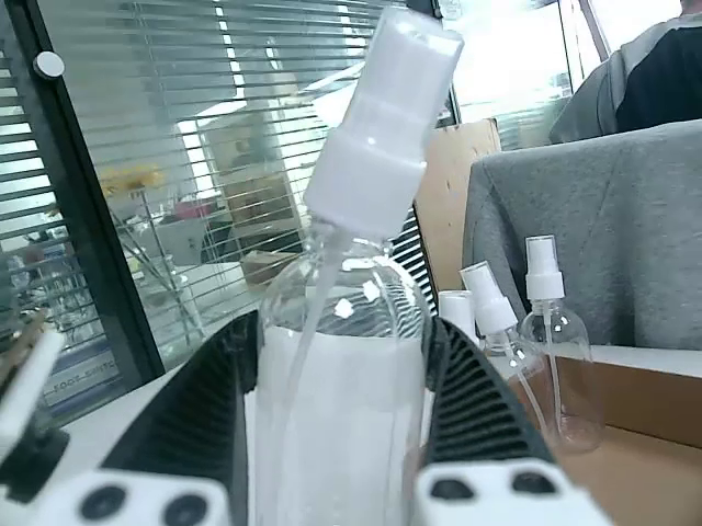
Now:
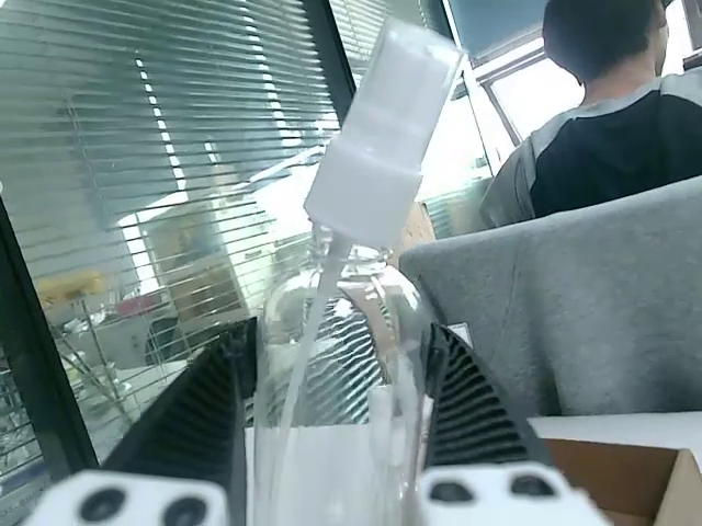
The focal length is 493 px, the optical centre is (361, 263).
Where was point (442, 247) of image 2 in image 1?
[524, 156]
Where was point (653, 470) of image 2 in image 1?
out of view
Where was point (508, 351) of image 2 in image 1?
[585, 276]
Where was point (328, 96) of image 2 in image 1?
[399, 0]
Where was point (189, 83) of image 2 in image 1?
out of view
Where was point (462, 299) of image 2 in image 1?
[539, 217]
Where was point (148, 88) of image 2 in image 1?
out of view
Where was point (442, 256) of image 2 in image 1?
[522, 168]
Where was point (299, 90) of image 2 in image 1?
out of view
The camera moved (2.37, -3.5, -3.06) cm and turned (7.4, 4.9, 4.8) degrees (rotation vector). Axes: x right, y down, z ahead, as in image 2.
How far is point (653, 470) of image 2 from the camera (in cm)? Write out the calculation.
In image 1: out of view, so can't triangulate
Depth ≈ 32.9 cm
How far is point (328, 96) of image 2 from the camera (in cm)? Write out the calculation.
In image 1: (399, 0)
Lens distortion: small
Without the rotation = (399, 0) rotated by (-7.4, -4.9, -4.8) degrees = (338, 77)
Shift in y = 77 − 96 = -19 px
Pixels from centre = 77 − 263 = -186 px
Depth = (focal length × move down − pixels from centre × move ahead) / shift = (493 × (-3.5) − (-186) × (-3.06)) / (-19) = (-1725.5 − 569.16) / (-19) = -2294.66 / (-19) = 120.8 cm
